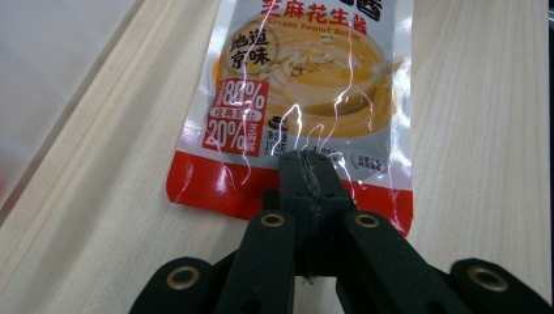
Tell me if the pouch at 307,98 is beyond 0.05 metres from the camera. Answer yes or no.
yes

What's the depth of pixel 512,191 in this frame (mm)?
Pixel 512,191 sits about 121 millimetres away.

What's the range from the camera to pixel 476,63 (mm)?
It's roughly 143 millimetres from the lens.

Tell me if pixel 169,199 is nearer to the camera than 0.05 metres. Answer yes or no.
no

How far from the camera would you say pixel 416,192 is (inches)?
The camera is 4.6 inches from pixel 416,192.

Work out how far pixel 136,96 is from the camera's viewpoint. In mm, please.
About 124 millimetres.

